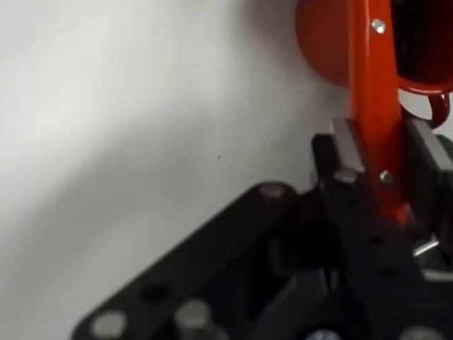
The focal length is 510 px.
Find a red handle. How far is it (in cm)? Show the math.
Position in the image: (374, 101)
Endpoints: (350, 100), (398, 95)
Apparent size = √((398 − 350)² + (100 − 95)²) = 48 px
Real size ≈ 1.6 cm
Depth = focal length × real size ÷ apparent size = 510 × 1.6 ÷ 48 = 17.0 cm
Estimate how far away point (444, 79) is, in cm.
25.9
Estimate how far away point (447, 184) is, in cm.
13.2
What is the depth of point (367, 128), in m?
0.165
